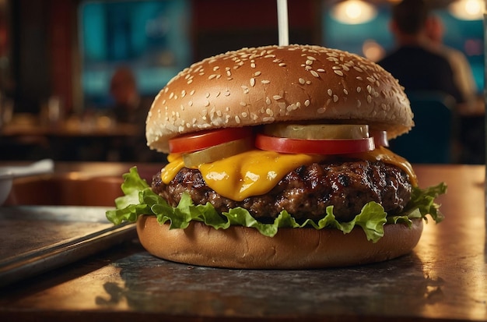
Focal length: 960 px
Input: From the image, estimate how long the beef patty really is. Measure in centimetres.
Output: 10.1
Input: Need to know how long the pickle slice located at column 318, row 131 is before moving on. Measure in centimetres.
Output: 4.1
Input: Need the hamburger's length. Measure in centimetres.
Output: 12.5
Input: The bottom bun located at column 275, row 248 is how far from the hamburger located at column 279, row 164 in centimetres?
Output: 3.4
